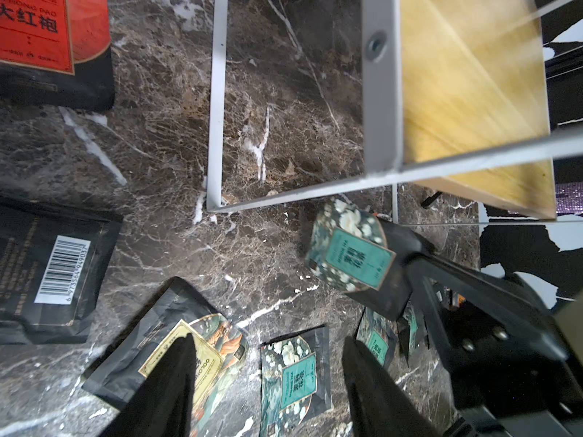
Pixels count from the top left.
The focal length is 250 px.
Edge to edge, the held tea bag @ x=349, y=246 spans 0.08 m.
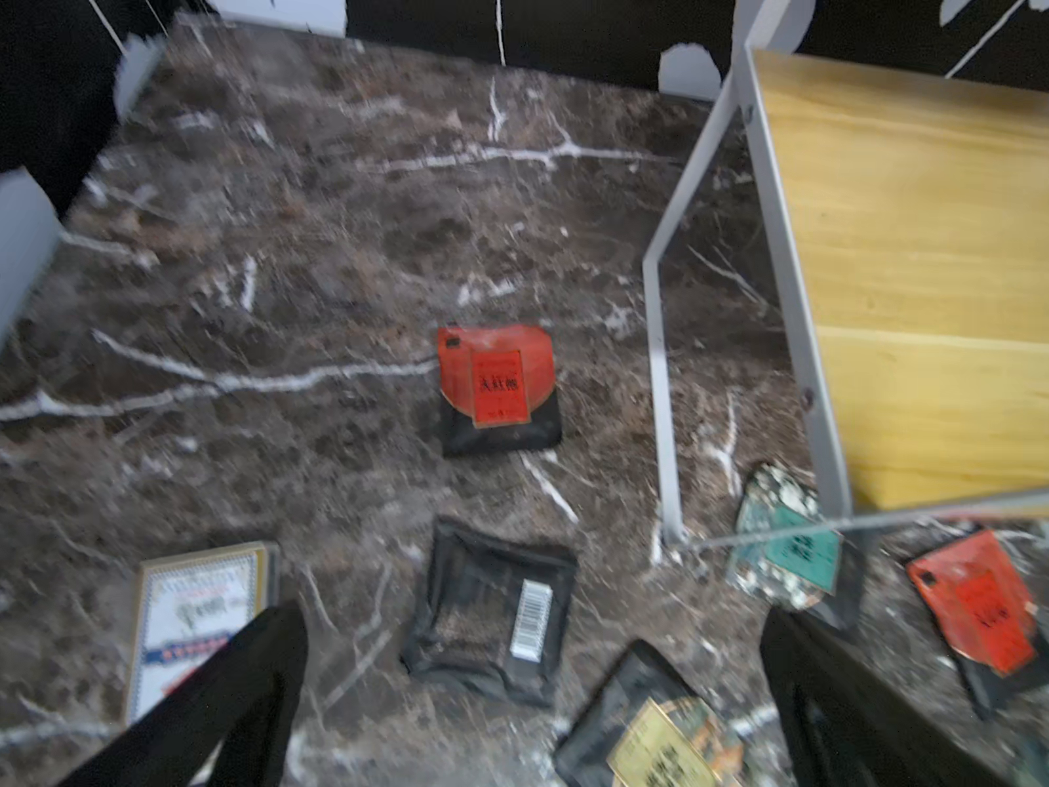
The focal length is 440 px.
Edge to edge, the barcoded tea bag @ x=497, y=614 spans 0.09 m.
